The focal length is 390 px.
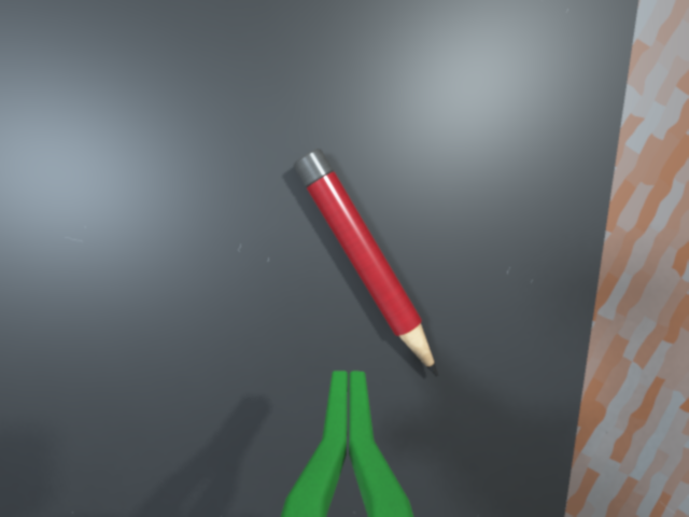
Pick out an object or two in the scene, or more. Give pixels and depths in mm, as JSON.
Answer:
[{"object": "marker", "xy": [363, 252], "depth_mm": 199}]

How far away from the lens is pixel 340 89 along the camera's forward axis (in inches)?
8.12

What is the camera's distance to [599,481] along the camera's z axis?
24.7cm

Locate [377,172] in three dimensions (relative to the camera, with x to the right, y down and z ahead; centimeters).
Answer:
(1.8, -4.6, 21.2)

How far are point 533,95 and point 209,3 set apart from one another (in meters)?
0.178

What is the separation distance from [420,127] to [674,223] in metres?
0.168

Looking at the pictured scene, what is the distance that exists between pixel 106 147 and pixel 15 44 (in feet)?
0.197

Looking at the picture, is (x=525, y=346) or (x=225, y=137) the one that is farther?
(x=525, y=346)

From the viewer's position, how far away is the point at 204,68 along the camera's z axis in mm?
197

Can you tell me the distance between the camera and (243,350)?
212 mm

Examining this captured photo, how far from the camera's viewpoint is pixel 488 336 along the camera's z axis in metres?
0.229

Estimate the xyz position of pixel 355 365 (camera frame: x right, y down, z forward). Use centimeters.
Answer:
(0.6, 6.0, 22.0)

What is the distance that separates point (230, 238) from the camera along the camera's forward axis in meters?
0.206

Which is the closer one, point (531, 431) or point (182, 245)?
point (182, 245)

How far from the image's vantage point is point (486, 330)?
0.228 m

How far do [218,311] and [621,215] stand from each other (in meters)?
0.239

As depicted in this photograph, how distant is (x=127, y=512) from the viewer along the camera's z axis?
21.2 centimetres
